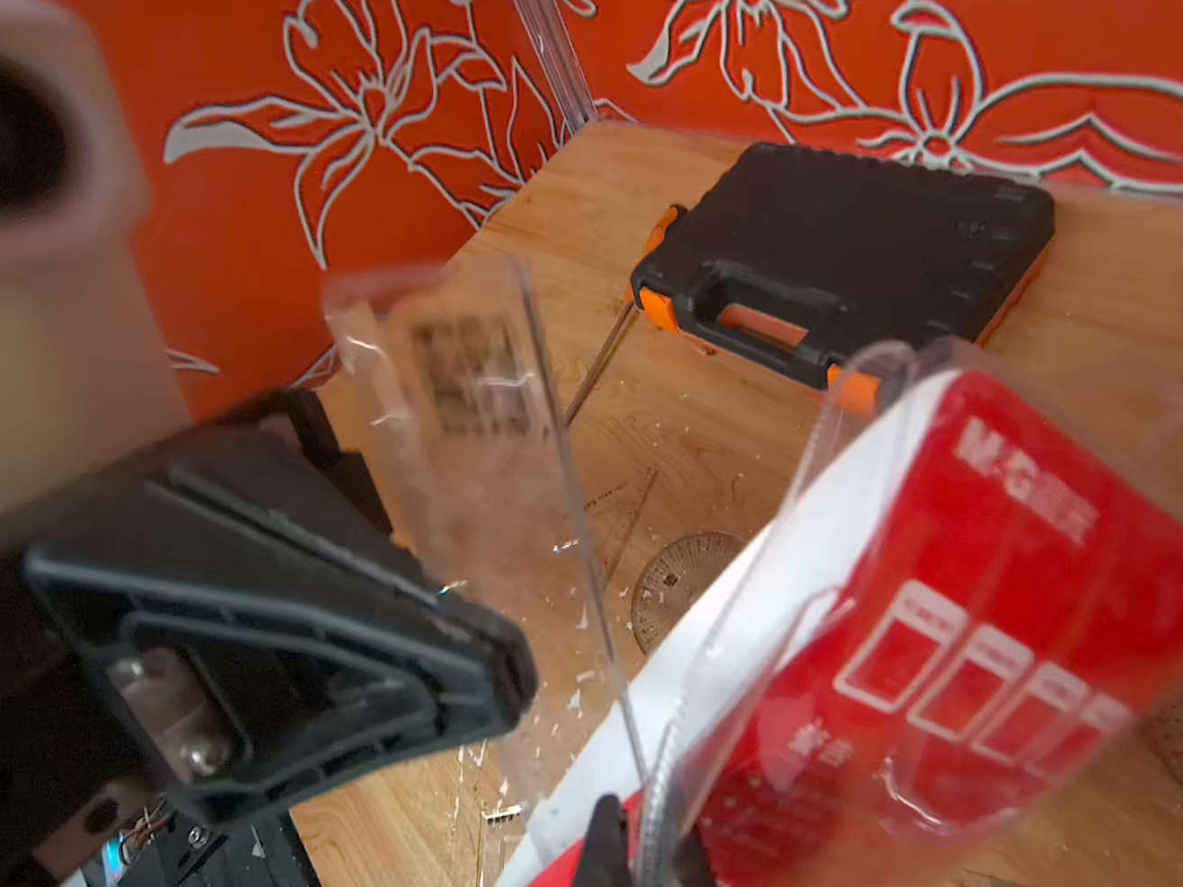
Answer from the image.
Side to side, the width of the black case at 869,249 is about 10.6 inches.
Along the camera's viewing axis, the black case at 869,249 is 17.2 inches out.
